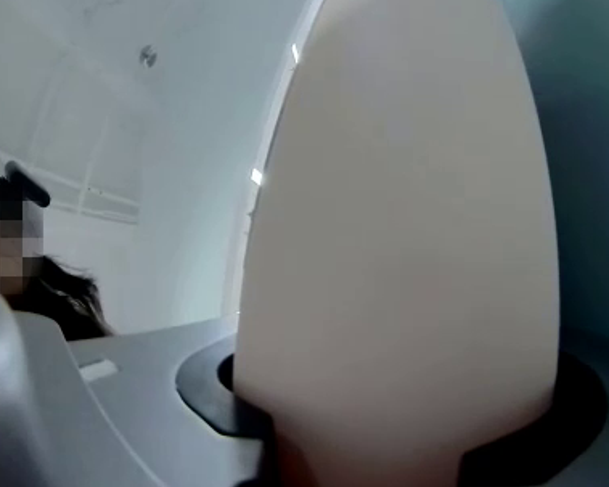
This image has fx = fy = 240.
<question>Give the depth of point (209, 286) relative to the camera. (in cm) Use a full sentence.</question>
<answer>Looking through the camera, point (209, 286) is about 264.2 cm away.</answer>
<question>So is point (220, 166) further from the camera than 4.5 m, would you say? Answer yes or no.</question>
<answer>no</answer>
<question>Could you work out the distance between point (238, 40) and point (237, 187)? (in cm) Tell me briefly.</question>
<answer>Straight-line distance, point (238, 40) to point (237, 187): 178.2 cm.</answer>
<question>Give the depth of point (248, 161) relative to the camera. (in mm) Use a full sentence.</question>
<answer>Point (248, 161) is at a depth of 2603 mm.</answer>
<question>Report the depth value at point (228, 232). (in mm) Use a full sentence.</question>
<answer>The z-distance from the camera to point (228, 232) is 2649 mm.</answer>
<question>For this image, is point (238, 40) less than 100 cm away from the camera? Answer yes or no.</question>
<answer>no</answer>
